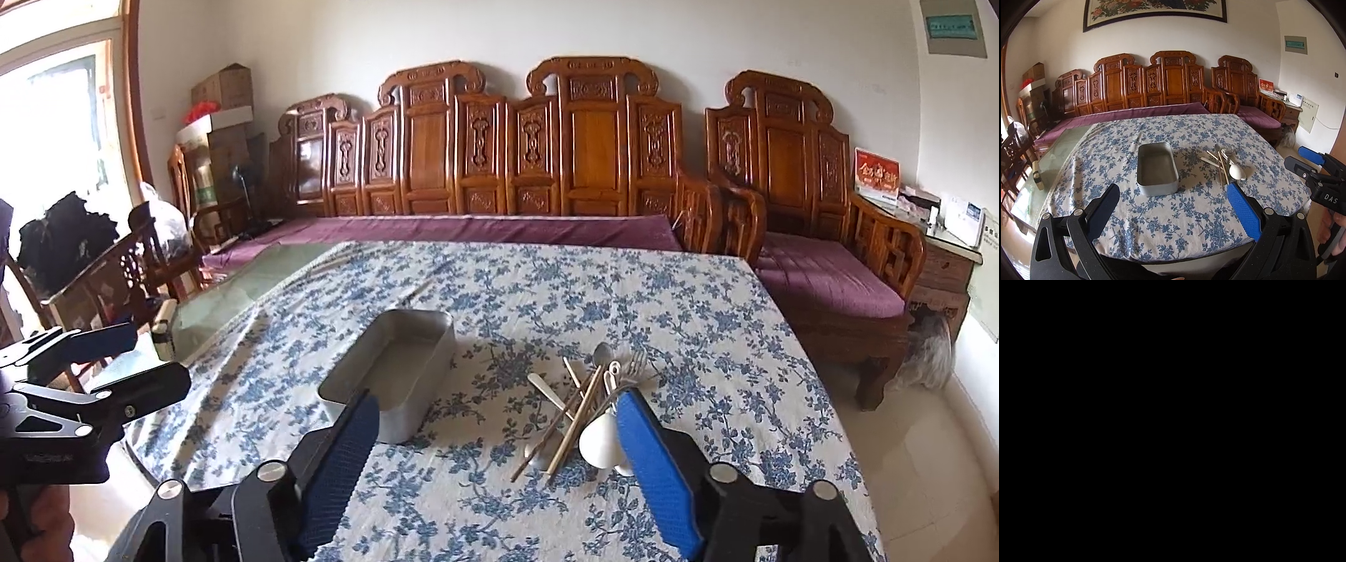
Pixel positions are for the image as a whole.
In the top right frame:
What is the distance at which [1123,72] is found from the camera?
1263mm

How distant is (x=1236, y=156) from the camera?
0.52 m

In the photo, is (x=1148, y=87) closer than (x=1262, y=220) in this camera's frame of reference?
No

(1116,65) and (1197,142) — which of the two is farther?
(1116,65)

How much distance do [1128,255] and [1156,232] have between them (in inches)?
3.85

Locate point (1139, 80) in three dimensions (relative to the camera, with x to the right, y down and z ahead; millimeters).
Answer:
(-376, -745, 1322)

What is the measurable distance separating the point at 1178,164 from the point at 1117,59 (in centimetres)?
143.0

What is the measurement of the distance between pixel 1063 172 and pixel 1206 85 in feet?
5.21

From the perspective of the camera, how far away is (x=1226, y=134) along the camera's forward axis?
2.212 feet

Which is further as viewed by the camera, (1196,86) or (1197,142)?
(1196,86)

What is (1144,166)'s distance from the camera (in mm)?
482

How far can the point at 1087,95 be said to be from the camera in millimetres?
1300

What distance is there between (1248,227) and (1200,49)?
170.1cm

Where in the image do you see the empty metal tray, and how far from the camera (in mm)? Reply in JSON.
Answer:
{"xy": [1157, 169], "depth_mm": 472}

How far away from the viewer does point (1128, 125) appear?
0.78 m

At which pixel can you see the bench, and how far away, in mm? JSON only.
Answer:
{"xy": [1144, 110], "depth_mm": 1303}

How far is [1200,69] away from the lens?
1.32 m

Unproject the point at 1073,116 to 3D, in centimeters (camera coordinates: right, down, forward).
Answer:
(-131.8, -39.7, 135.7)

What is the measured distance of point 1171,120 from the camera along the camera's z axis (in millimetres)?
816
